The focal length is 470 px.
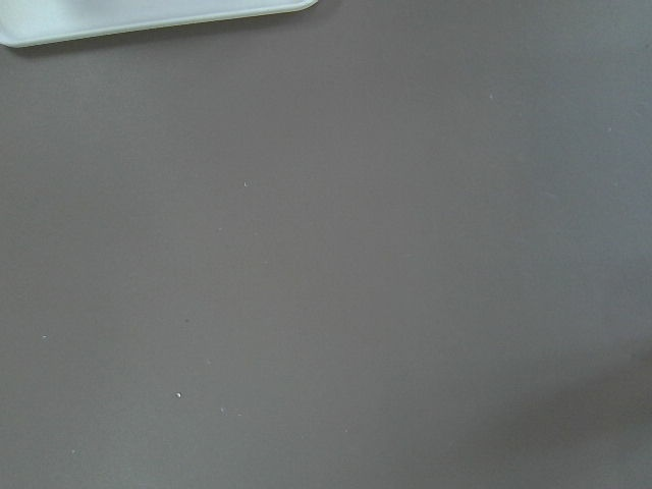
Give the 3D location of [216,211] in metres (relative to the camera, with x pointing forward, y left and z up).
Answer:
(0.391, 0.091, 0.030)

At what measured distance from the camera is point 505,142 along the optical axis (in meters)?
0.376

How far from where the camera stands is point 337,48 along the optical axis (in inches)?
15.33

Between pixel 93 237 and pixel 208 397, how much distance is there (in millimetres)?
165

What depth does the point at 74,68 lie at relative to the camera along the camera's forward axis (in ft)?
1.332

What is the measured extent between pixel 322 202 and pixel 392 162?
0.213ft

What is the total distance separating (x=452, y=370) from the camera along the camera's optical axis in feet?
1.219

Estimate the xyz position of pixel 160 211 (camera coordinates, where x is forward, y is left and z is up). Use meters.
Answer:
(0.395, 0.138, 0.030)

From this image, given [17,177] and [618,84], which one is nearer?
[618,84]

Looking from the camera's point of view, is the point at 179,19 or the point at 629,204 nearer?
the point at 629,204

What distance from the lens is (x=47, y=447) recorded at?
1.294 ft

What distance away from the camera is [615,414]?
1.184ft

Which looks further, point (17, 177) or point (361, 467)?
point (17, 177)

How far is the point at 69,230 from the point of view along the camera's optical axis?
0.400 m

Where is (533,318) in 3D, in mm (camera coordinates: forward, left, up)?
(369, -161, -55)

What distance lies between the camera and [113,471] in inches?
15.33

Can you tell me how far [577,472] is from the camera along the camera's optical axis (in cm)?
36.1

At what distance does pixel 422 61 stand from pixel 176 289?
27.4cm

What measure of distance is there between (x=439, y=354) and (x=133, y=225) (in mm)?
271

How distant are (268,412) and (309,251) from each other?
0.133 m

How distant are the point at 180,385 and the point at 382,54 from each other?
1.039 feet
